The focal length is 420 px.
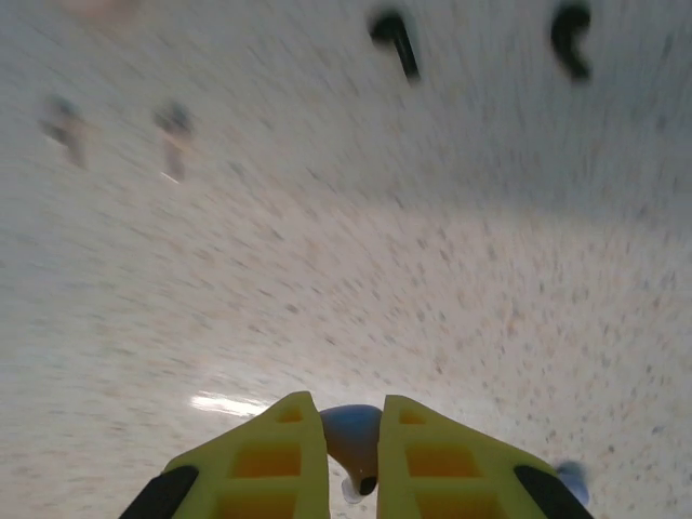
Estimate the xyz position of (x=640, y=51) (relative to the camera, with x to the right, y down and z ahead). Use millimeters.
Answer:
(123, -89, 175)

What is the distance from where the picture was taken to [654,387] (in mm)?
186

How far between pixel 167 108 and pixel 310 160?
8.0 cm

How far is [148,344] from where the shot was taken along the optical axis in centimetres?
22.6

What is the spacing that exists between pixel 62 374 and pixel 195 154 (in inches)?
5.81

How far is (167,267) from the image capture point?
220 mm

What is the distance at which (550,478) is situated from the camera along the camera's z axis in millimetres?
60

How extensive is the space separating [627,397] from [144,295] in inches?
9.47

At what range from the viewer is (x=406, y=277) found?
20.0 centimetres

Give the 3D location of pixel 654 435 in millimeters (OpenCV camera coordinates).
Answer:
(138, 77, 188)

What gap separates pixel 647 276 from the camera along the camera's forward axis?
182mm

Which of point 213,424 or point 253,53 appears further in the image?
point 213,424

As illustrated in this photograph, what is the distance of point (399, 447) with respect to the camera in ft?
0.227

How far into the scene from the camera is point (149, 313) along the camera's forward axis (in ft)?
0.736

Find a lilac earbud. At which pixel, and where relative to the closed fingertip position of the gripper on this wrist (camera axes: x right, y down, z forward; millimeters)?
[348, 433], offset (-1, 0, -8)

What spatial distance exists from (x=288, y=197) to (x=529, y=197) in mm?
111

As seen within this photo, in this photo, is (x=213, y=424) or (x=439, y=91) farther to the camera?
(x=213, y=424)

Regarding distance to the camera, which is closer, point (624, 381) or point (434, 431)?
point (434, 431)
